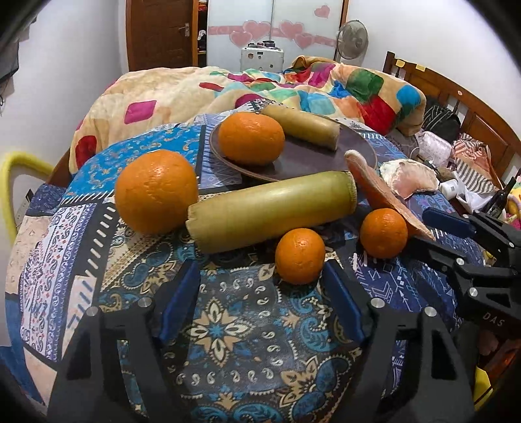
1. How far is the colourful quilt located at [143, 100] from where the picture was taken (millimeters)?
Roughly 433 millimeters
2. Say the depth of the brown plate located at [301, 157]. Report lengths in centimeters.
Roughly 21.2 centimeters
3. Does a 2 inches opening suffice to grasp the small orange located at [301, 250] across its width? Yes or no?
Yes
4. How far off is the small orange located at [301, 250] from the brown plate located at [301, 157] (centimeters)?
Roughly 13.6 centimeters
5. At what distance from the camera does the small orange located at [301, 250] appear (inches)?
Roughly 4.1 inches
